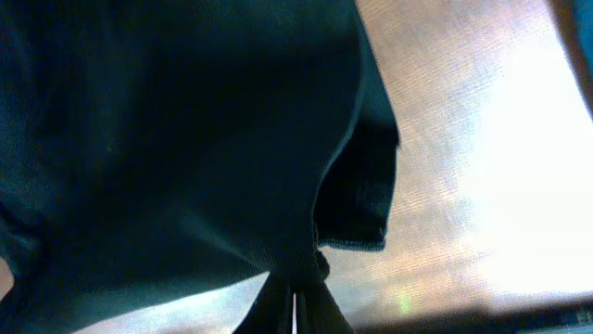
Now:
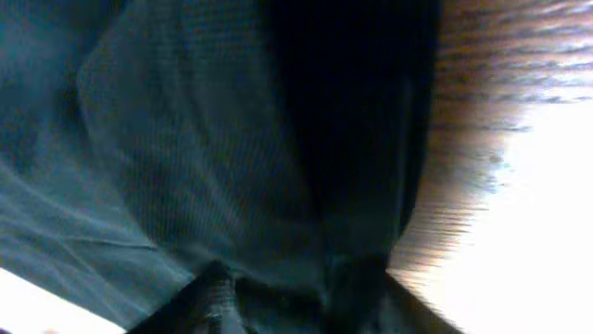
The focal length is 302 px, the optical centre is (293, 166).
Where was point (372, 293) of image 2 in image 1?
on the gripper
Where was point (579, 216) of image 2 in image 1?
out of view
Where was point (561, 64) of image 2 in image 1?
out of view
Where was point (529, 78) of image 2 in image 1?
out of view
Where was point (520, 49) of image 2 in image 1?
out of view
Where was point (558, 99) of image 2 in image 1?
out of view
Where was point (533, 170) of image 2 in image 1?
out of view
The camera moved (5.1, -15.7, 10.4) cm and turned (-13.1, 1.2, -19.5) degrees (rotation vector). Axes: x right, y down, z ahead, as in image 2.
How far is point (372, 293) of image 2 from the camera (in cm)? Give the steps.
In image 1: it moves with the camera, so can't triangulate
Depth by eye: about 8.1 cm
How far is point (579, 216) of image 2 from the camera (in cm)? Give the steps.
In image 1: out of view, so can't triangulate
Depth by eye: about 6.5 cm
